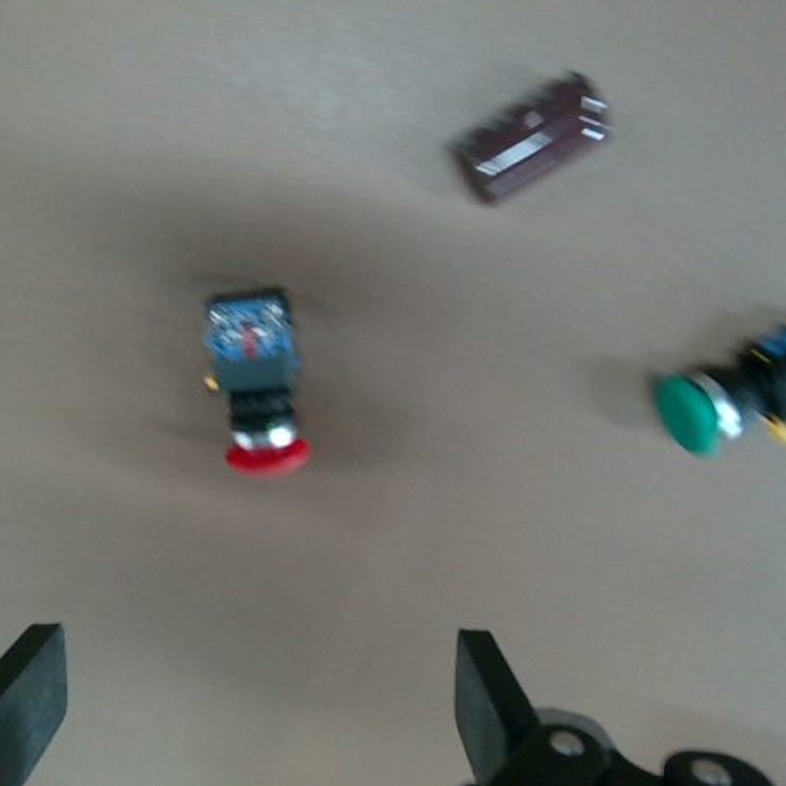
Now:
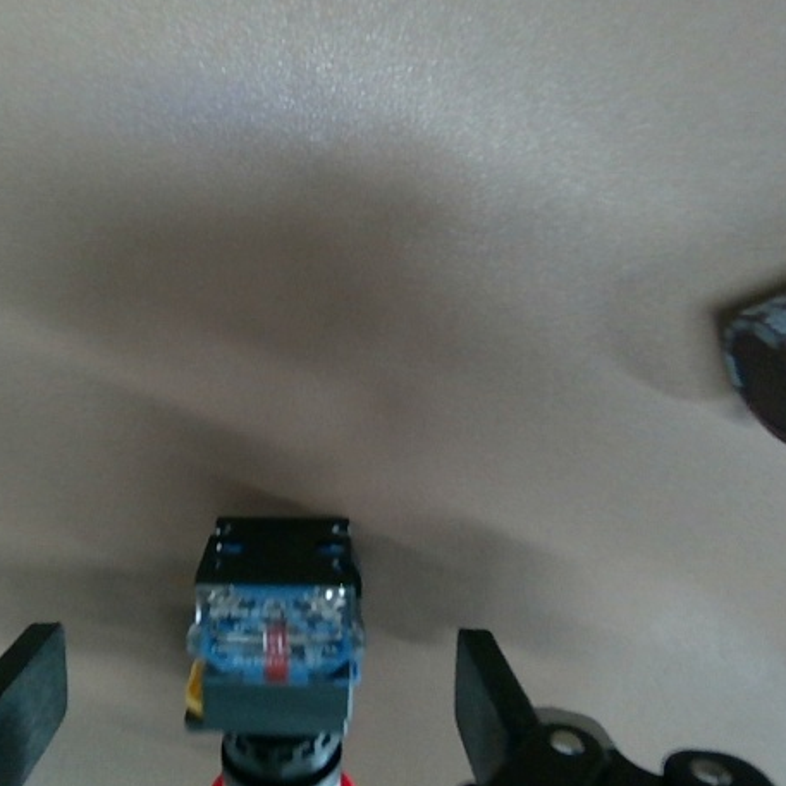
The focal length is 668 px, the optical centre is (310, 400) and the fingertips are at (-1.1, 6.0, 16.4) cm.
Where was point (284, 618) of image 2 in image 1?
[250, 321]
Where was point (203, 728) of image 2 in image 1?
[217, 391]
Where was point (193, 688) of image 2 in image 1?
[211, 374]
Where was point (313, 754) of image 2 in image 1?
[273, 400]
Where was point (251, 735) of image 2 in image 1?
[242, 393]
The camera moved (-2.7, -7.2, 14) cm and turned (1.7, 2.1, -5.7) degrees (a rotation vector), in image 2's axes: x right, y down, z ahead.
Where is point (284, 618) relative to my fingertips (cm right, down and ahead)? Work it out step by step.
Match in image 1: (250, 321)
Lens distortion: small
With the camera's turn undone = (250, 321) rotated by (-1.7, -2.1, 5.7) degrees = (233, 334)
Shift in y = 334 - 618 = -284 px
Pixels from centre = 334 - 400 = -66 px
Depth = (focal length × move down - pixels from centre × move ahead) / shift = (668 × (-7.2) - (-66) × 14) / (-284) = (-4809.6 - (-924)) / (-284) = -3885.6 / (-284) = 13.7 cm
Right of the camera = (x - centre x) × depth / focal length = (284 - 310) × 13.7 / 668 = -0.5 cm
Down from the camera = (y - centre y) × depth / focal length = (618 - 400) × 13.7 / 668 = 4.5 cm
From the fingertips = (right, down, depth) - fingertips = (-0.5, 4.5, 13.7) - (-1.1, 6.0, 16.4) = (0.6, -1.5, -2.7) cm
Between the fingers? maybe
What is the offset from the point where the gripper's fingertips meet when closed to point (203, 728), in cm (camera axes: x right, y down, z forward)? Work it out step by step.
Match in image 1: (217, 391)
Lens distortion: small
With the camera's turn undone = (217, 391) rotated by (-1.7, -2.1, 5.7) degrees = (192, 400)
Shift in y = 400 - 728 = -328 px
Pixels from centre = 400 - 400 = 0 px
Depth = (focal length × move down - pixels from centre × move ahead) / shift = (668 × (-7.2) - 0 × 14) / (-328) = (-4809.6 - 0) / (-328) = -4809.6 / (-328) = 14.7 cm
Right of the camera = (x - centre x) × depth / focal length = (203 - 310) × 14.7 / 668 = -2.4 cm
Down from the camera = (y - centre y) × depth / focal length = (728 - 400) × 14.7 / 668 = 7.2 cm
From the fingertips = (right, down, depth) - fingertips = (-2.4, 7.2, 14.7) - (-1.1, 6.0, 16.4) = (-1.3, 1.2, -1.7) cm
Between the fingers? maybe
